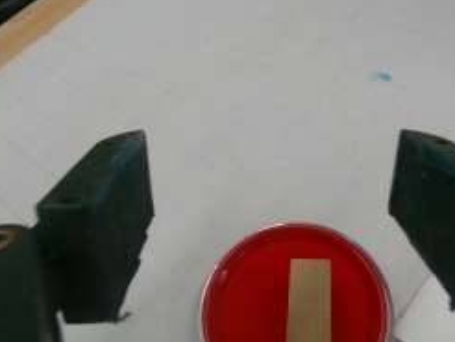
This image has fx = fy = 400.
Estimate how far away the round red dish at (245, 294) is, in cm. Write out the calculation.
True size: about 7.6 cm
Edges: (202, 314), (391, 314)
Size in pixels = 391 - 202 = 189 px
Distance from the camera = focal length * true size / size in pixels = 400 * 7.6 / 189 = 16.1 cm
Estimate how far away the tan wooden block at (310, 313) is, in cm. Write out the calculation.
True size: about 1.4 cm
Edges: (289, 313), (330, 313)
Size in pixels = 330 - 289 = 41 px
Distance from the camera = focal length * true size / size in pixels = 400 * 1.4 / 41 = 13.7 cm
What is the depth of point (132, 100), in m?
0.270
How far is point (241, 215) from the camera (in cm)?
20.7
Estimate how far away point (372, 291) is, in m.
0.161
